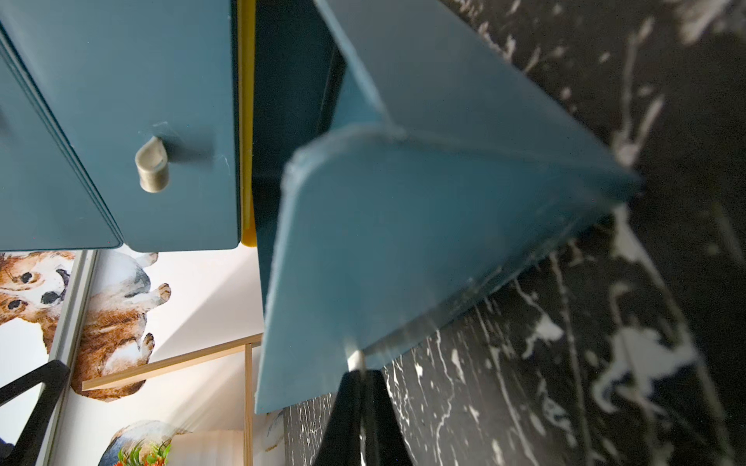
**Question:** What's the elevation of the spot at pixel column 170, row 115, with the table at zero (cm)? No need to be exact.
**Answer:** 11 cm

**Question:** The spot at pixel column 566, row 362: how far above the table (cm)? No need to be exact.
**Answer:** 0 cm

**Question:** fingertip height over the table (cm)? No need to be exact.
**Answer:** 4 cm

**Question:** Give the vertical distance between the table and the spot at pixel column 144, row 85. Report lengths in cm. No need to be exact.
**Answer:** 11 cm

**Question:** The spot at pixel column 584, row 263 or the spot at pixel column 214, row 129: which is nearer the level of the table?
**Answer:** the spot at pixel column 584, row 263

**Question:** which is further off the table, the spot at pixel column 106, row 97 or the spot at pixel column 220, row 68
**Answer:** the spot at pixel column 106, row 97

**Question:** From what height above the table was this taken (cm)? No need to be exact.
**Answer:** 8 cm

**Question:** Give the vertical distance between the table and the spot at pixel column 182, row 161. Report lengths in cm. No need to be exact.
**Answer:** 11 cm

